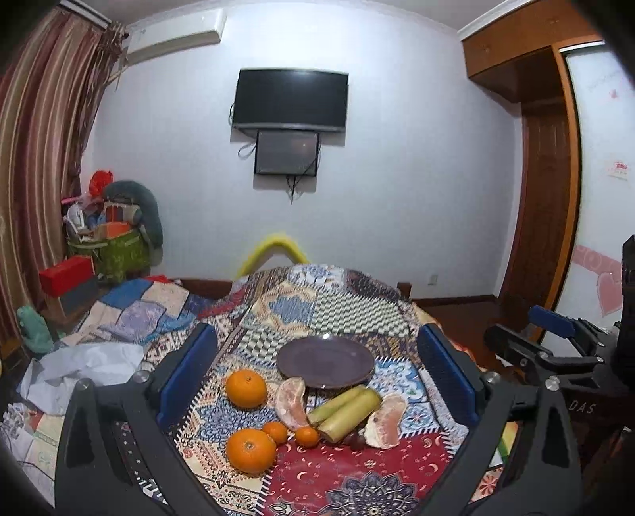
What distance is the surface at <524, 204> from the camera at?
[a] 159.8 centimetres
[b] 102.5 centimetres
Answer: [a]
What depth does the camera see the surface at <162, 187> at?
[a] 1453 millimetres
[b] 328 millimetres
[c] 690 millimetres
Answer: [a]
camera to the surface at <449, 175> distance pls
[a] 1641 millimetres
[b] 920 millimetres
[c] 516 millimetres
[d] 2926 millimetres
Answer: [a]
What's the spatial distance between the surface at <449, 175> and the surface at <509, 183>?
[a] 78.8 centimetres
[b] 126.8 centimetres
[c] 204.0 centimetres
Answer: [a]
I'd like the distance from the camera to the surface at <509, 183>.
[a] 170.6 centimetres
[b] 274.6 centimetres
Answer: [a]
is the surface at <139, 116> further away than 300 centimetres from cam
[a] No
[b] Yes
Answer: [a]
